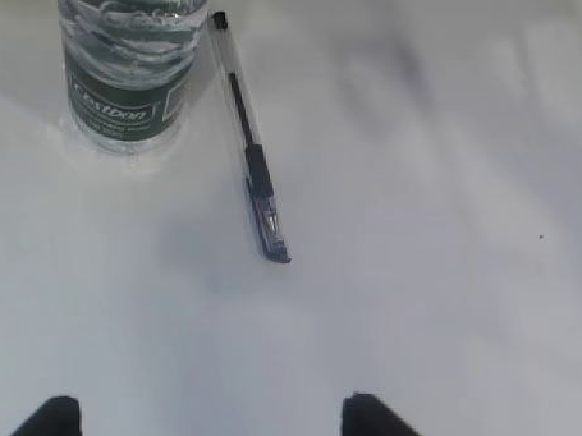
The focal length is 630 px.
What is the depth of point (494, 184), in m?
0.373
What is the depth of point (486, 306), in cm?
35.6
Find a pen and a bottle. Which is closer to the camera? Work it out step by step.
Pen: pixel (259, 183), depth: about 34.5 cm
Bottle: pixel (131, 38), depth: about 24.0 cm
Compare the depths: 24.0 < 34.5
Closer: bottle
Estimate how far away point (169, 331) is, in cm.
32.6
